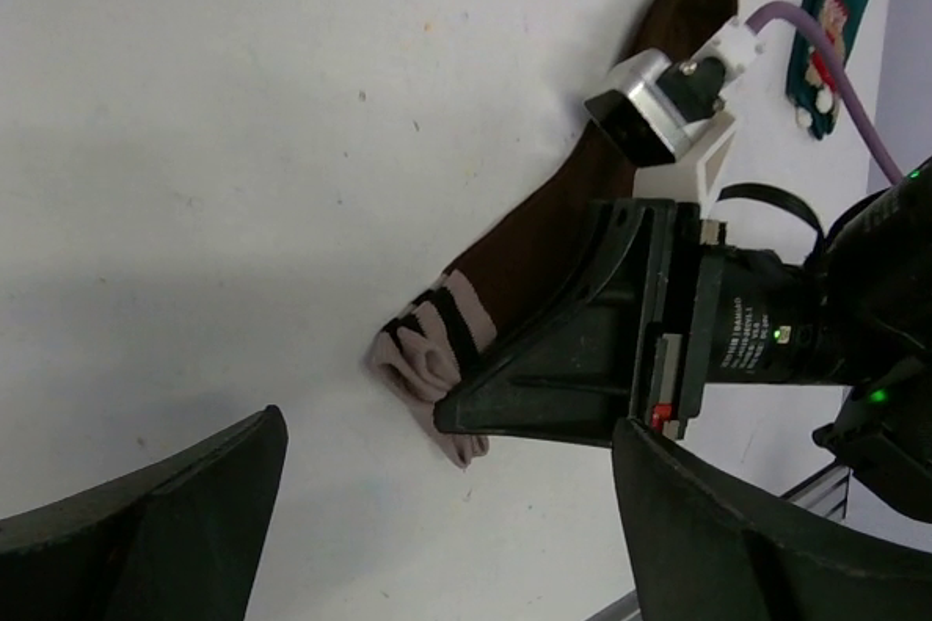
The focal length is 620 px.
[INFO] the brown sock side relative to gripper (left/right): Right
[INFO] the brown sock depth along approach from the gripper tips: 12.3 cm
